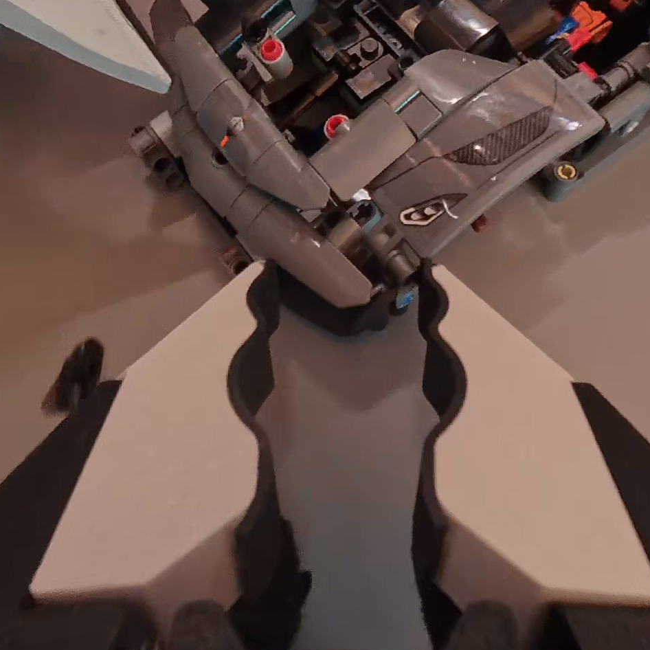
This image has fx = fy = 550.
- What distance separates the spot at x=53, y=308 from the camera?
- 17.8 centimeters.
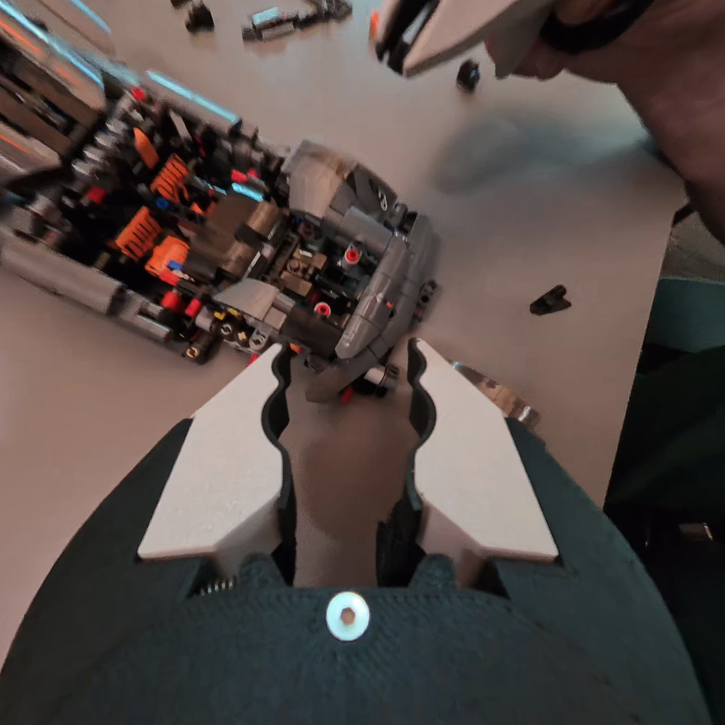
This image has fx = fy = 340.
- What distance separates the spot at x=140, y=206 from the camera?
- 17.0 centimeters.
